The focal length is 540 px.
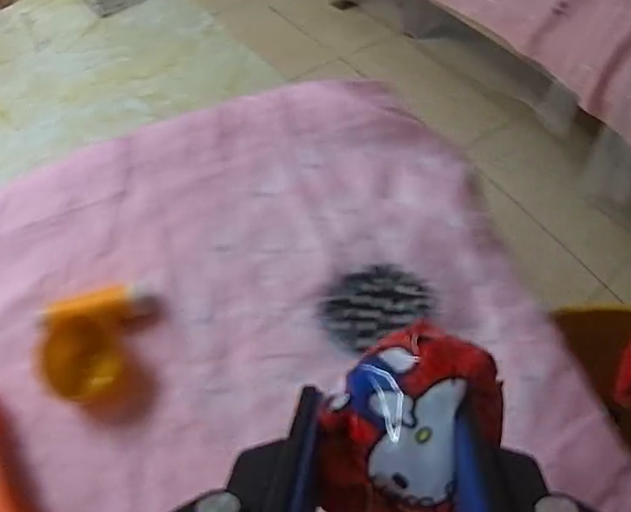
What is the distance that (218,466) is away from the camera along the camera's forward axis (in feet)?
0.686

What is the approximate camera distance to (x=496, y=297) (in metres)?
0.250

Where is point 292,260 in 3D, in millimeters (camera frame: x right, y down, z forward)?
(-11, 2, 264)

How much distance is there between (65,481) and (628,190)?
1.269m

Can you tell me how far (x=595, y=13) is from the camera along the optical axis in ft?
3.247

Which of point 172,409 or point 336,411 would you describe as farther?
point 172,409

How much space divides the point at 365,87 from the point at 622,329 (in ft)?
0.910

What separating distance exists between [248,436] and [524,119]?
1.415m

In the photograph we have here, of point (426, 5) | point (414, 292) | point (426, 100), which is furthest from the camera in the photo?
point (426, 5)

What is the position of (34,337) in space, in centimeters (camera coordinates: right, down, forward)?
(-14.3, 3.9, 24.3)

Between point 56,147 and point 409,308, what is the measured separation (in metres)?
1.440

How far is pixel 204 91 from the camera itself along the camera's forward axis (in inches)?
58.78

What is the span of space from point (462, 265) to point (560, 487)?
0.382ft

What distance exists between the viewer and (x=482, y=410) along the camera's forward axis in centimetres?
11.0

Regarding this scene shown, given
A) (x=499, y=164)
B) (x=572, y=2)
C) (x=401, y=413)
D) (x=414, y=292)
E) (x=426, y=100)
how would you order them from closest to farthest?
(x=401, y=413), (x=414, y=292), (x=572, y=2), (x=499, y=164), (x=426, y=100)

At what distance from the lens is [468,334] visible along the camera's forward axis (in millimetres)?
239

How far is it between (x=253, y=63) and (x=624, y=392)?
1.571 m

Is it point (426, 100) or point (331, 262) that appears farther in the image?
point (426, 100)

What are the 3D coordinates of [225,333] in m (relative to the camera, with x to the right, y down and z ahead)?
(-0.042, 0.035, 0.243)

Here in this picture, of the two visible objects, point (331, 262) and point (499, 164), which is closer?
point (331, 262)

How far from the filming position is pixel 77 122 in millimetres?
1451

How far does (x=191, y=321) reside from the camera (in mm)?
247

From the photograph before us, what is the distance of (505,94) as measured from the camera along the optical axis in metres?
1.458
